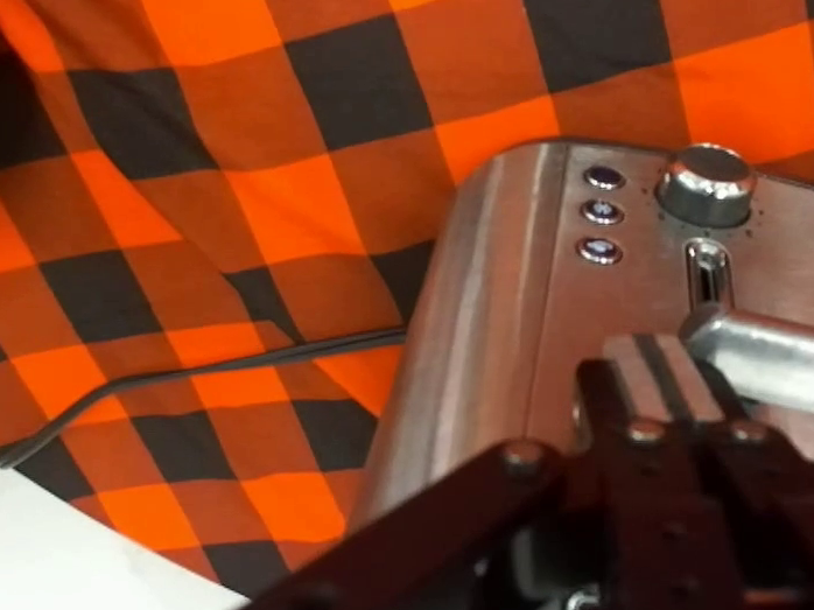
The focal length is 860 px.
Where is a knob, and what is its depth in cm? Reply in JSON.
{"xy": [706, 188], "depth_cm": 23.4}
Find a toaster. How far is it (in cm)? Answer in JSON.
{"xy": [496, 310], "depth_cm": 20.5}
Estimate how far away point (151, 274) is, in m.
0.344
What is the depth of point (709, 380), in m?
0.155
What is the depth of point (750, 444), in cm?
12.7
